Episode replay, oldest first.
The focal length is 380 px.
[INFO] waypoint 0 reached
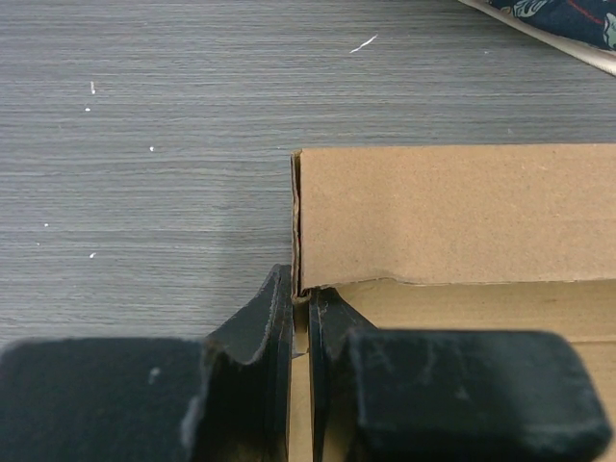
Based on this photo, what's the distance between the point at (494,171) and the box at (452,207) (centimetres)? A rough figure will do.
2 cm
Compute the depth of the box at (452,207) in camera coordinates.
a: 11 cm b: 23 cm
a
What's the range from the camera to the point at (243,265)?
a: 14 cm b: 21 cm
b
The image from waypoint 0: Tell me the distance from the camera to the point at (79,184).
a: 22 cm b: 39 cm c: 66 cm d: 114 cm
a
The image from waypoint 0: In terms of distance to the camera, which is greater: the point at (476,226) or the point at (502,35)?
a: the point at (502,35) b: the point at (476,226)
a
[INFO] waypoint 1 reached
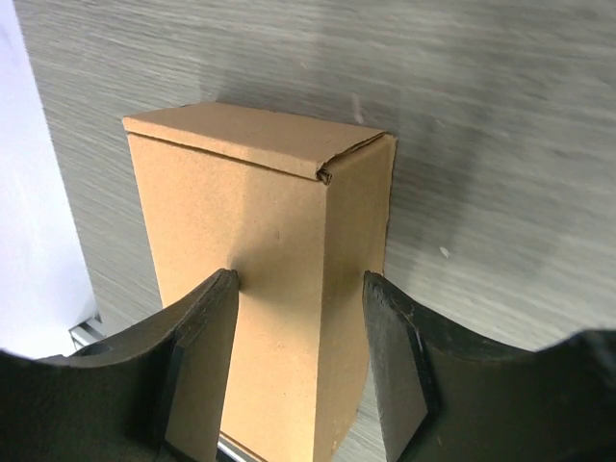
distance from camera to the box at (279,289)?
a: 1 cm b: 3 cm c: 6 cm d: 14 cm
d
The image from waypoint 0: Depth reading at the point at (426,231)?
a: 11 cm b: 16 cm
a
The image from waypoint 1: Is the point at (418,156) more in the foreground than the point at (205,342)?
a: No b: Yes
a
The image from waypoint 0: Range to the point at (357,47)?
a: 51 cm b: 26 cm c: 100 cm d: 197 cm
b
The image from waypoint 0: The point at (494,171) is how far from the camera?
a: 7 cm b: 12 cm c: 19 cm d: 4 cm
b
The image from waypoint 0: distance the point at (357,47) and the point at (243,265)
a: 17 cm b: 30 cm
a
